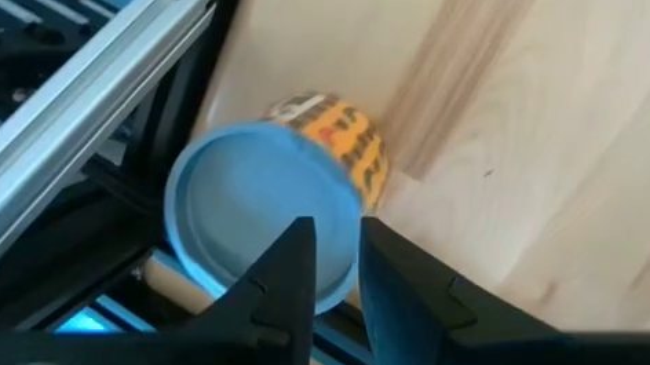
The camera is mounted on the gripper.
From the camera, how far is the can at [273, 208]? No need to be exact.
Roughly 14 cm
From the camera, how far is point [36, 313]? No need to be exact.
Roughly 15 cm
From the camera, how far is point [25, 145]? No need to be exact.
Roughly 13 cm
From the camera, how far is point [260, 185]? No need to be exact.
Roughly 14 cm
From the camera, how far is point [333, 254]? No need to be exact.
Roughly 13 cm
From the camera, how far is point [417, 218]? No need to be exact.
Roughly 19 cm
